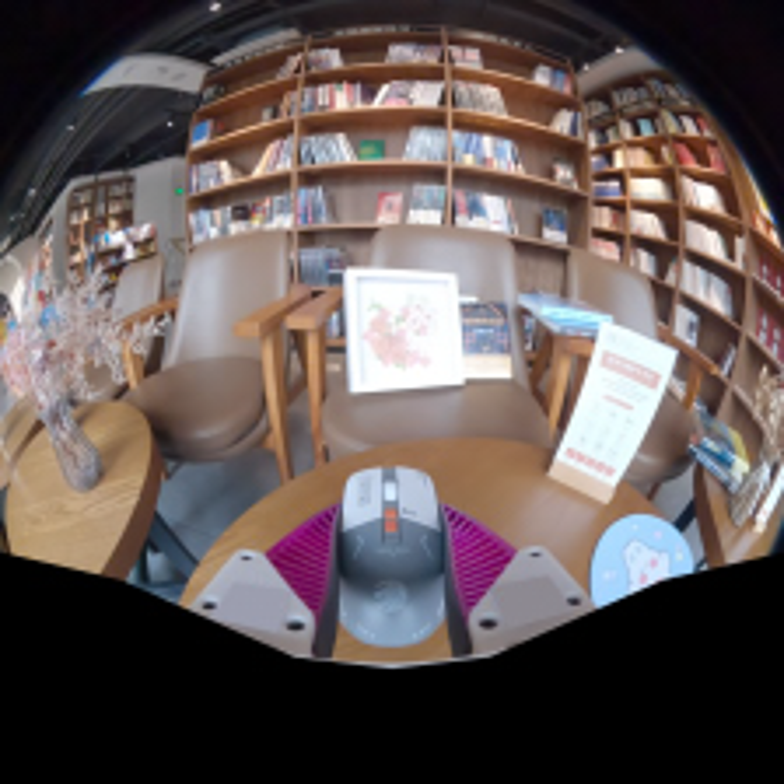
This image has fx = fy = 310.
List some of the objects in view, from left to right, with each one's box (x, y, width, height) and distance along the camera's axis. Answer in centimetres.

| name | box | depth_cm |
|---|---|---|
| brown leather chair | [126, 231, 182, 252] | 69.9 |
| round wooden side table | [182, 438, 480, 227] | 35.5 |
| brown leather chair | [287, 224, 263, 238] | 82.2 |
| white framed flower picture | [343, 266, 123, 126] | 72.8 |
| book | [357, 140, 28, 21] | 141.8 |
| book | [374, 192, 28, 32] | 164.0 |
| book | [462, 301, 49, 77] | 79.9 |
| book | [518, 290, 94, 39] | 59.5 |
| book | [542, 206, 25, 39] | 146.0 |
| book | [553, 158, 25, 31] | 125.7 |

